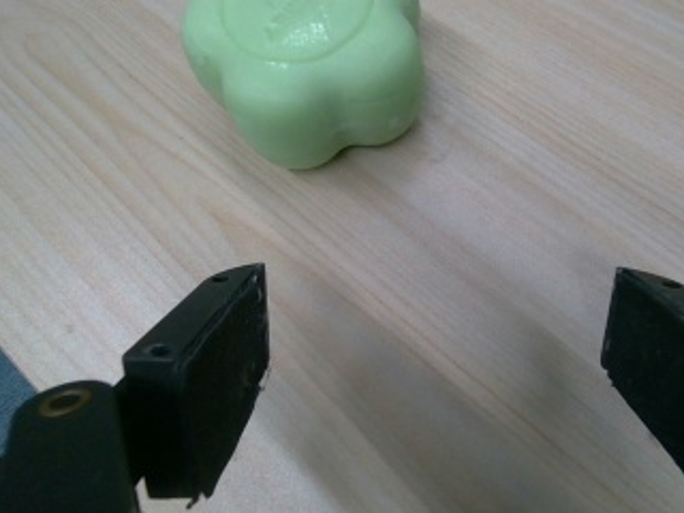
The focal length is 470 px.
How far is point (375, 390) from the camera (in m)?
0.120
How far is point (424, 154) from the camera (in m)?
0.138
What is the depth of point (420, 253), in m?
0.130
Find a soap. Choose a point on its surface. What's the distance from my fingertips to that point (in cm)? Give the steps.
Where the fingertips would meet: at (427, 283), depth ≈ 11.2 cm
Soap: at (306, 65), depth ≈ 10.9 cm
Forward = object depth - fingertip depth = 10.9 - 11.2 = -0.3 cm
Right of the fingertips ≈ -2.8 cm
Down from the fingertips ≈ -5.1 cm
Straight-line distance = sqrt(forward^2 + right^2 + down^2) = sqrt((-0.3)^2 + (-2.8)^2 + (-5.1)^2) = 5.8 cm
